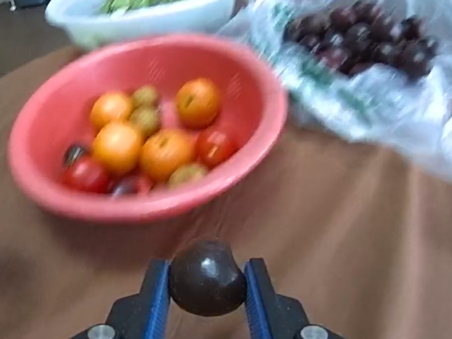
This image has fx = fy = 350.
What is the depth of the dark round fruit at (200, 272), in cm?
12.0
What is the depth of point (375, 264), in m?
0.194
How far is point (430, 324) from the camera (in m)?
0.164
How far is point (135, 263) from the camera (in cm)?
21.4
